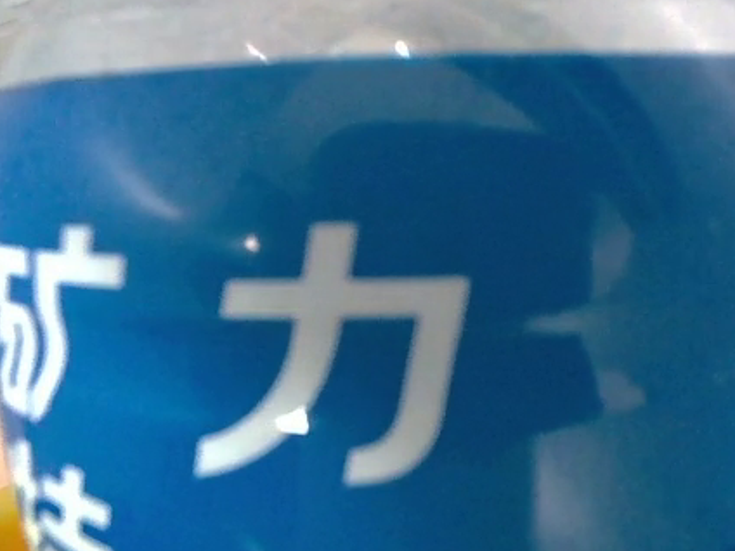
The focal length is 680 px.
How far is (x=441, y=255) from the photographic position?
50 millimetres

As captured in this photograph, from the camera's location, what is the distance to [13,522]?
0.231 ft

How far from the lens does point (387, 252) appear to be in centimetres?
5.0

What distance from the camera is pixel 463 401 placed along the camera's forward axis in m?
0.05

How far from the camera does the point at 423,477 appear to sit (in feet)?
0.16

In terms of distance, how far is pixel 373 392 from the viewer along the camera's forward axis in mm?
50

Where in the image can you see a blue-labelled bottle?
(385, 324)

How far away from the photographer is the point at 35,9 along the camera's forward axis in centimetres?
25.7
